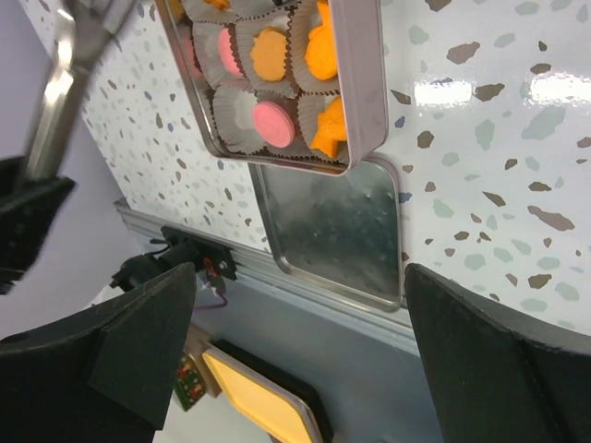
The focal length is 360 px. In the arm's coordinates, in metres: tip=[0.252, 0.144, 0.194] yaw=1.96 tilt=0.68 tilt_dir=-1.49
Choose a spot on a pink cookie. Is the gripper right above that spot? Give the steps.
Pink cookie: pixel (273, 124)
Where the gripper would land: (458, 123)
Offset right in the image ≈ -0.140 m
Offset up in the image ≈ -0.023 m
Image right, in the arm's axes = (cos(yaw), sin(yaw)) = (cos(1.96), sin(1.96)) = (-0.379, 0.925)
Image up, in the arm's axes = (-sin(yaw), cos(yaw)) = (-0.925, -0.379)
Move = offset right × image right + offset up × image up = -0.140 × (-0.379, 0.925) + (-0.023) × (-0.925, -0.379) = (0.074, -0.121) m
New position = tip + move = (0.252, 0.144) + (0.074, -0.121) = (0.326, 0.023) m
Length of the move = √(0.074² + (-0.121)²) = 0.142 m
Lined up (within 0.02 m)? 0.142 ≥ 0.02, so no
